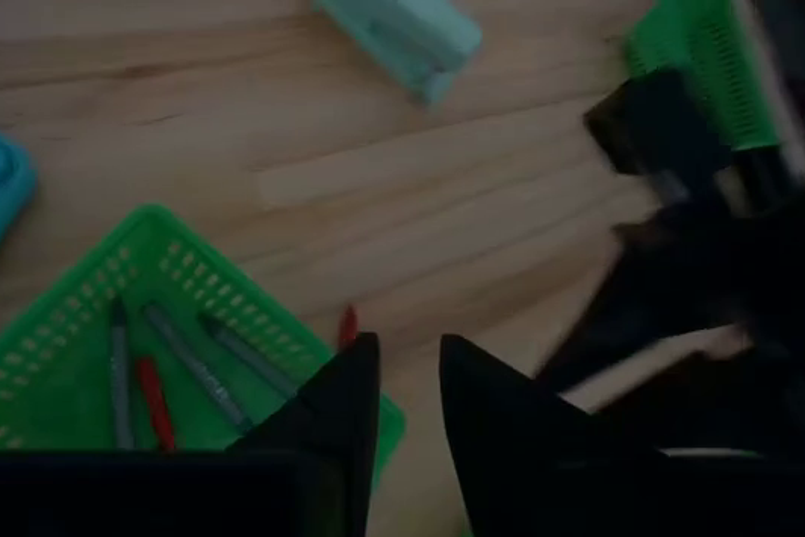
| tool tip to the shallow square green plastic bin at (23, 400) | 0.191 m |
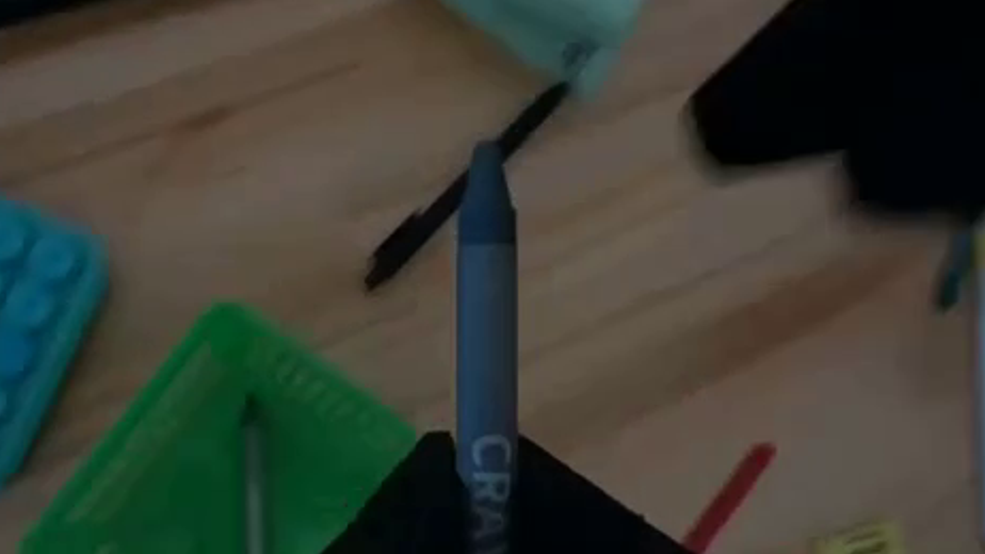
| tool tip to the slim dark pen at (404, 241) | 0.216 m |
